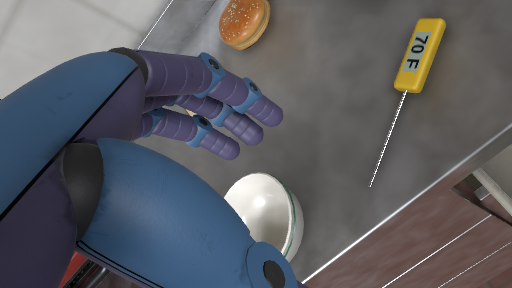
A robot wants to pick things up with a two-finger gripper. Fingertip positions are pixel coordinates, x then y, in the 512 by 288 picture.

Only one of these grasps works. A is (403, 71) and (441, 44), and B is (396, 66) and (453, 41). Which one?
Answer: B

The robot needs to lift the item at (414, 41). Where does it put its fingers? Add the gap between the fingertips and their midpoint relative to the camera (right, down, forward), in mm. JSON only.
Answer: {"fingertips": [[389, 86], [437, 82]], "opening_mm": 56, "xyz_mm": [183, -69, 451]}

